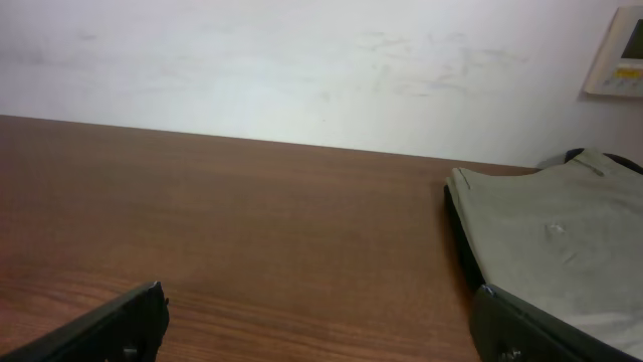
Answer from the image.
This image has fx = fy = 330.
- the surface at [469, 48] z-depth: 51 cm
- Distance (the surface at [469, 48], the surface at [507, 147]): 19 cm
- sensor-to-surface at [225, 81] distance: 60 cm
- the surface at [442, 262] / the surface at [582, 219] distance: 17 cm
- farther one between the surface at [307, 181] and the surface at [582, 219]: the surface at [307, 181]
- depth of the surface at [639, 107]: 52 cm
